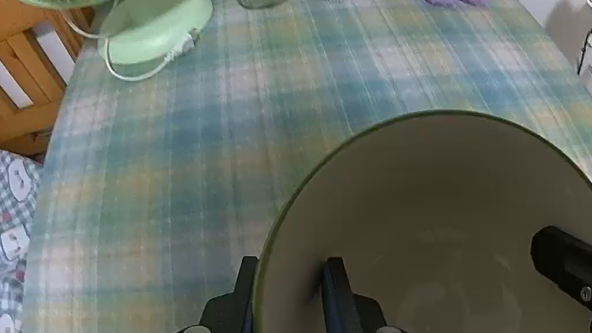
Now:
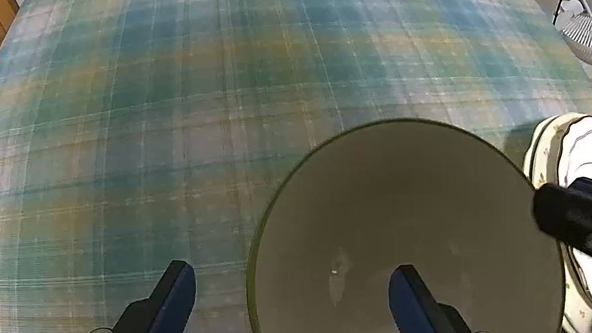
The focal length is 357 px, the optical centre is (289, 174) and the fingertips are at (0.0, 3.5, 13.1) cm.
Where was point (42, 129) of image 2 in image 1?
[107, 234]
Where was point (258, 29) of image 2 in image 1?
[299, 130]
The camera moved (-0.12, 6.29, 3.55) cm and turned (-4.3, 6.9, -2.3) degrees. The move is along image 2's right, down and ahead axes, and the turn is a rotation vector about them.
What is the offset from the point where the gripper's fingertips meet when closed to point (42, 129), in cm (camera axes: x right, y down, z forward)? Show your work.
Same point in image 1: (107, 234)
Lens distortion: too large to triangulate
Depth by eye ~ 24.1 cm
Right of the camera ~ -20.3 cm
Down from the camera ~ -3.7 cm
Offset = (right, down, depth) - fingertips = (-20.3, -3.7, 24.1) - (0.0, 3.5, 13.1) = (-20.3, -7.2, 11.0) cm
Between the fingers? no
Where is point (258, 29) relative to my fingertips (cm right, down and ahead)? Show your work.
Same point in image 1: (299, 130)
Lens distortion: too large to triangulate
Depth by eye ~ 30.0 cm
Right of the camera ~ -2.8 cm
Down from the camera ~ -12.9 cm
Offset = (right, down, depth) - fingertips = (-2.8, -12.9, 30.0) - (0.0, 3.5, 13.1) = (-2.8, -16.4, 16.9) cm
Between the fingers? no
